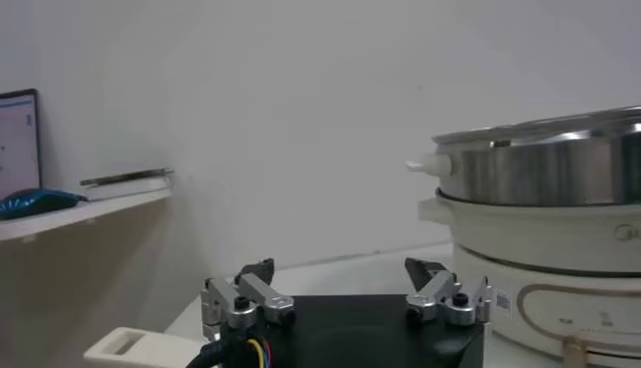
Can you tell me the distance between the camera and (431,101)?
2.119 ft

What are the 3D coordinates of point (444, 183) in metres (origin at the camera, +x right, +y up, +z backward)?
(0.143, 0.007, -0.381)

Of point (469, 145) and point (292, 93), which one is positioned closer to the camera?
point (469, 145)

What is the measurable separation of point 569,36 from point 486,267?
0.549m

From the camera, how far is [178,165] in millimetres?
691

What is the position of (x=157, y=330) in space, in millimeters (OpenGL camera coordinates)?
(-369, -320, -743)

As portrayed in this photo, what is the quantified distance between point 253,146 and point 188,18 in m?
0.282

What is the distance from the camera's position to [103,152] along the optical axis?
69.6 cm

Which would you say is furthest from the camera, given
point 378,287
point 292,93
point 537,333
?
point 292,93

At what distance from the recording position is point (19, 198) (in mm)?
461

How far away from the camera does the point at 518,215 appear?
295 millimetres

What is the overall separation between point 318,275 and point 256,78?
0.406m

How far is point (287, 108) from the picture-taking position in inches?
26.10

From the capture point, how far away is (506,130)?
0.965 ft

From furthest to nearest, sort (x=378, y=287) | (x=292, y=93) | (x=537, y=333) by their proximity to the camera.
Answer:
(x=292, y=93) > (x=378, y=287) > (x=537, y=333)

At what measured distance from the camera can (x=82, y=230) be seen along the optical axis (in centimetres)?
71.7

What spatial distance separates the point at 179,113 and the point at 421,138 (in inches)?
19.40

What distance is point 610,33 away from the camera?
0.612 metres

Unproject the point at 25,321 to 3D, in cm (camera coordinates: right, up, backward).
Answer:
(-67.8, -30.3, -75.4)

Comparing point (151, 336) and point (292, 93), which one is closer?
point (151, 336)

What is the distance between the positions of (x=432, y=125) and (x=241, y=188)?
40.6 cm

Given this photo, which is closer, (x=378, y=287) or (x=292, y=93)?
(x=378, y=287)

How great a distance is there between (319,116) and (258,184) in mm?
187
